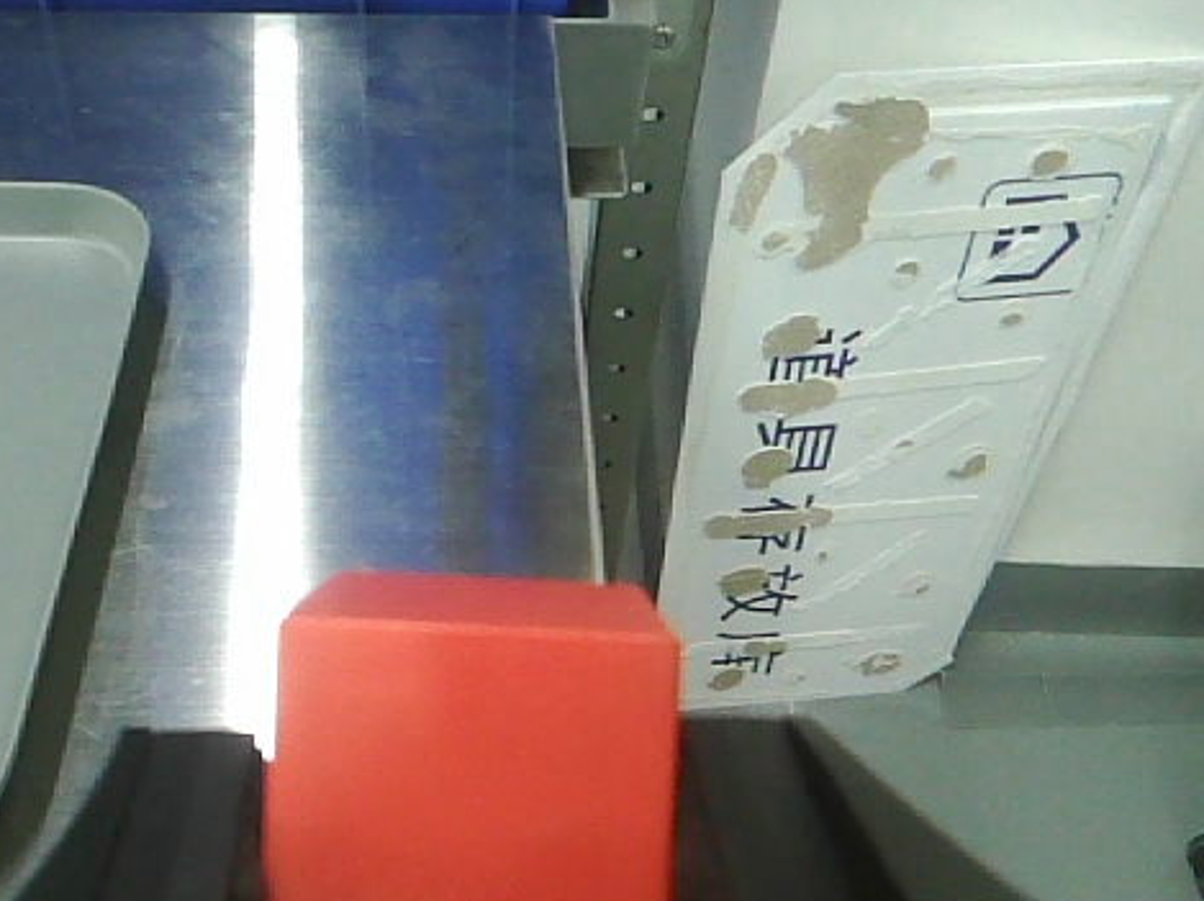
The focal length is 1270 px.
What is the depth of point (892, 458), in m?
1.00
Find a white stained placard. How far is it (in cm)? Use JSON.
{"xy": [930, 240], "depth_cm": 85.8}
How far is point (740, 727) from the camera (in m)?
0.11
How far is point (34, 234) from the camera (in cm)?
42.0
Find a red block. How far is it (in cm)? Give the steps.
Location: (473, 776)
Opposite edges: (268, 791), (671, 810)
Apparent size = √((671 - 268)² + (810 - 791)²) = 403 px
Actual size ≈ 3.3 cm
Distance = focal length · actual size / apparent size = 1270 · 3.3 / 403 = 10.4 cm
